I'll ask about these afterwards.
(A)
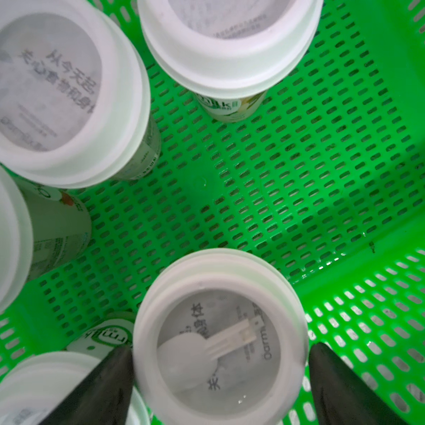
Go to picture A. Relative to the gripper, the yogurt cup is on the left.
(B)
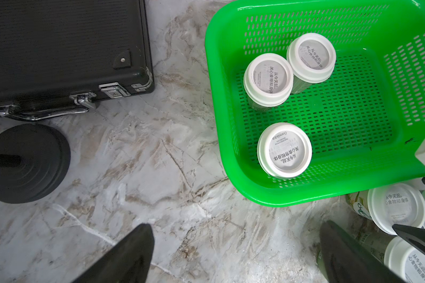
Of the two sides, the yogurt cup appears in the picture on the right.
